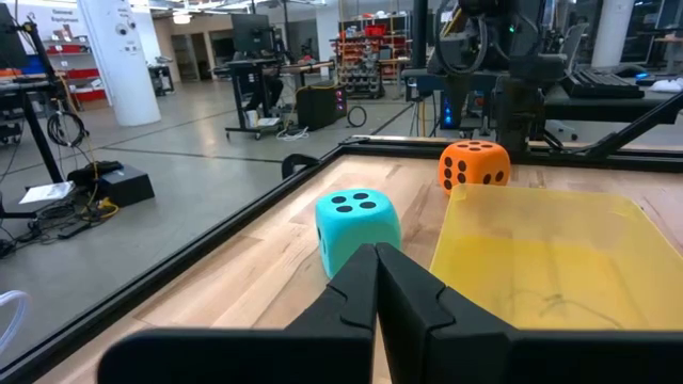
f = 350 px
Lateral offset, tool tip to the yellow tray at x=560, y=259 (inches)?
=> right 9.1
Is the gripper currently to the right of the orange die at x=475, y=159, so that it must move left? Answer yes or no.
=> no
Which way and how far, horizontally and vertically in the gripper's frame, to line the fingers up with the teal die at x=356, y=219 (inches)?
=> right 0.1 / down 3.3
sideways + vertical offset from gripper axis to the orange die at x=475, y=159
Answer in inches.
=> right 7.1 / down 2.7
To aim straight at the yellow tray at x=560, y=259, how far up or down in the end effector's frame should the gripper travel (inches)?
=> down 5.7
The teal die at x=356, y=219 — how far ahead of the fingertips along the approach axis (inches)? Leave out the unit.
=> 8.7
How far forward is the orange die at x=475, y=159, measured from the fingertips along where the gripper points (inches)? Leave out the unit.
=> 15.6
